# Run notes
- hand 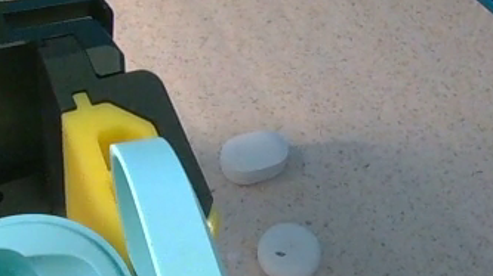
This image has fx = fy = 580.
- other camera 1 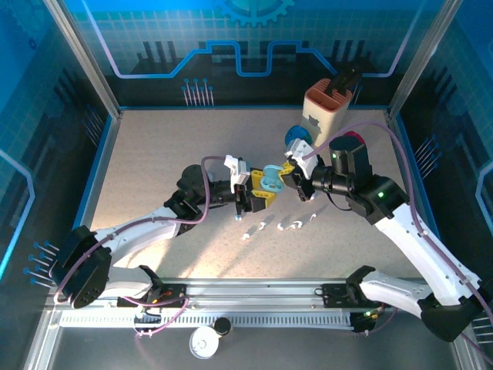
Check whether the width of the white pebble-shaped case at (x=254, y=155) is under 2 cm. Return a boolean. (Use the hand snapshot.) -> false
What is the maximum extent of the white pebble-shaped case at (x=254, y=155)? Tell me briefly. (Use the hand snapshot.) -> About 6.1 cm.
